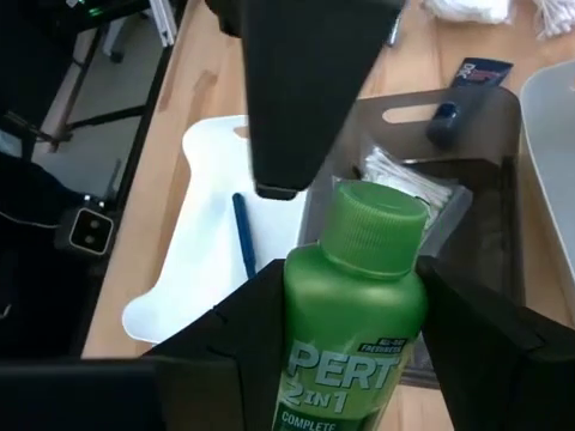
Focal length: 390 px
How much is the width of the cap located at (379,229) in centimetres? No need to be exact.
2 centimetres
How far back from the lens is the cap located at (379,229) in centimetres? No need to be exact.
8 centimetres
